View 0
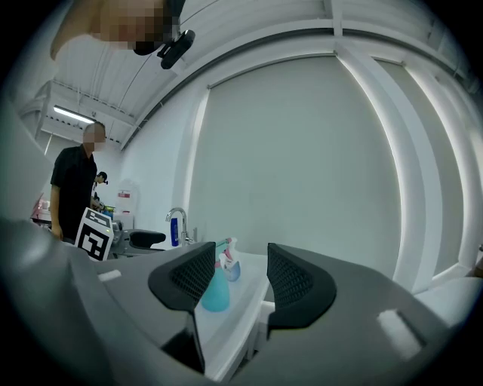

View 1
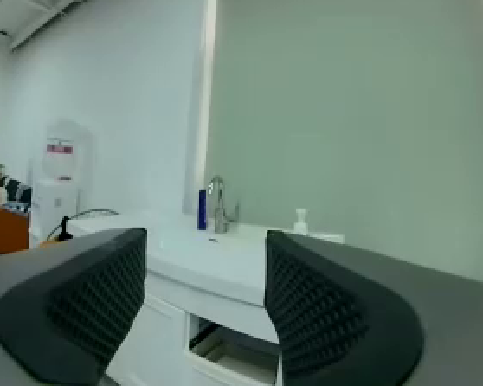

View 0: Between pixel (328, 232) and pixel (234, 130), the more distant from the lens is pixel (234, 130).
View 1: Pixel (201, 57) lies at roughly 131 cm from the camera.
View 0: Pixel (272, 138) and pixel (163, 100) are 199 cm apart.
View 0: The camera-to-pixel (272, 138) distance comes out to 70 cm.
